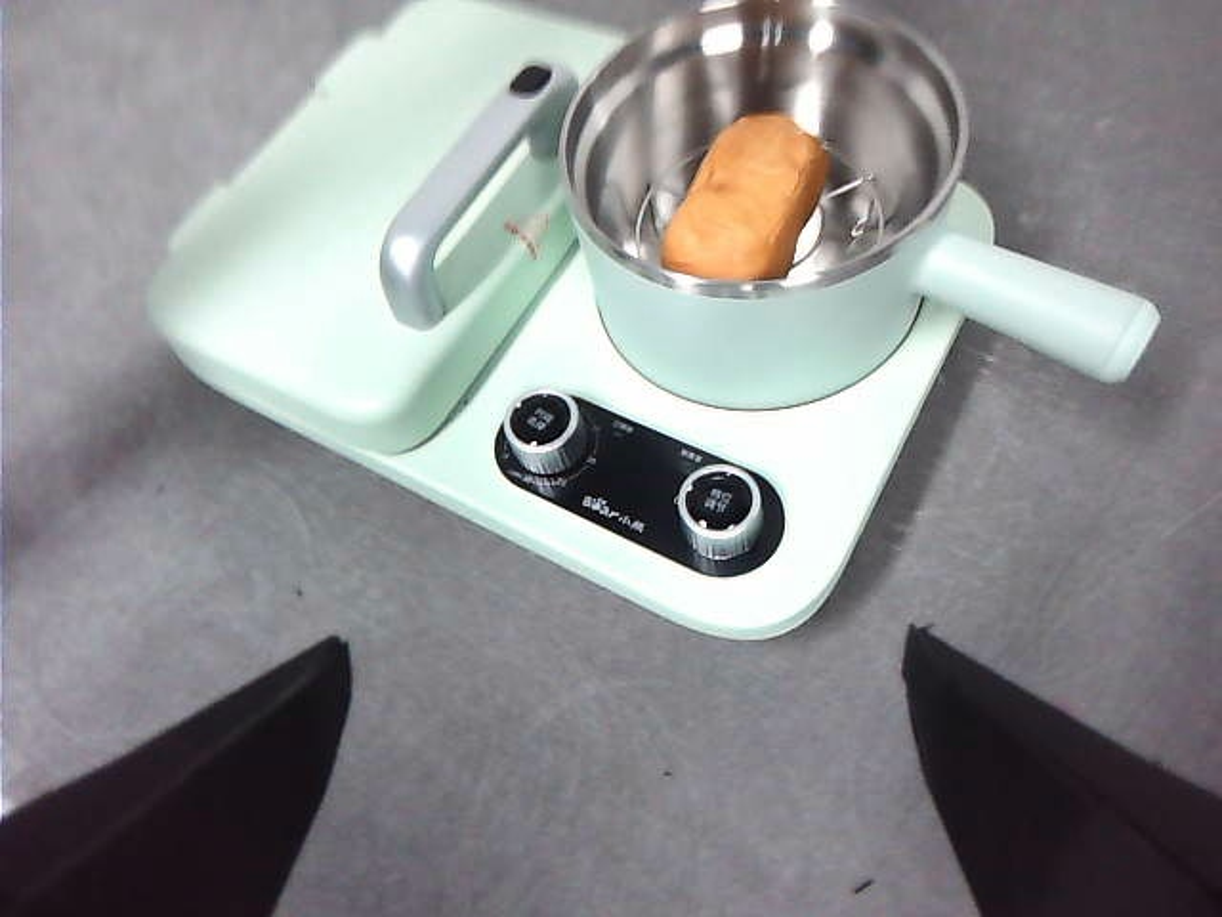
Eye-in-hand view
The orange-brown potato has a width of 4.6 centimeters.
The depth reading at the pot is 33.6 centimeters.
